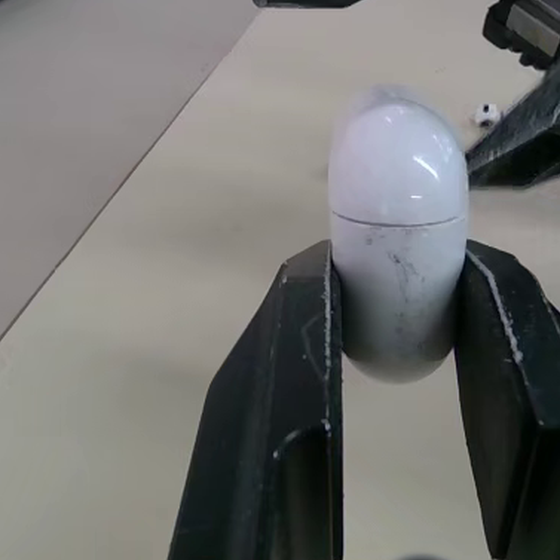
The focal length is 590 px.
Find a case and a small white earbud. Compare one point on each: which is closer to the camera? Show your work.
Case: pixel (397, 222), depth ≈ 7.8 cm
Small white earbud: pixel (482, 112), depth ≈ 35.4 cm
Depths: 7.8 < 35.4
Closer: case
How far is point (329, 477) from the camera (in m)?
0.061
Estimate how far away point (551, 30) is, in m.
0.137
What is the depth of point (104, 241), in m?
0.259
